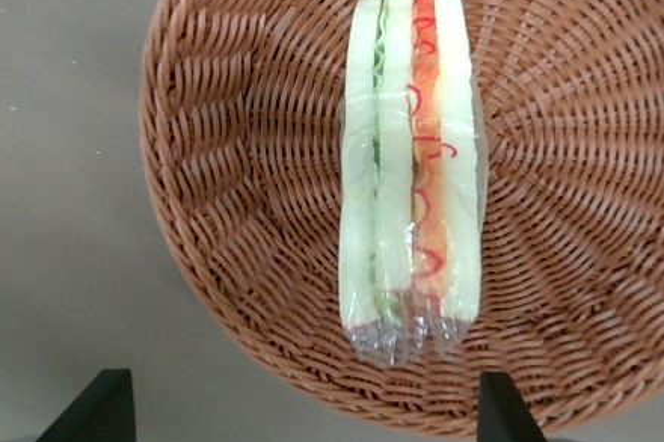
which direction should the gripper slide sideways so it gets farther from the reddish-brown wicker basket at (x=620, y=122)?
left

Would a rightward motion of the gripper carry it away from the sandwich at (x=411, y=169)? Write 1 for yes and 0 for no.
0

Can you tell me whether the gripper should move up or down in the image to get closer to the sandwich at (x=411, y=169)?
up

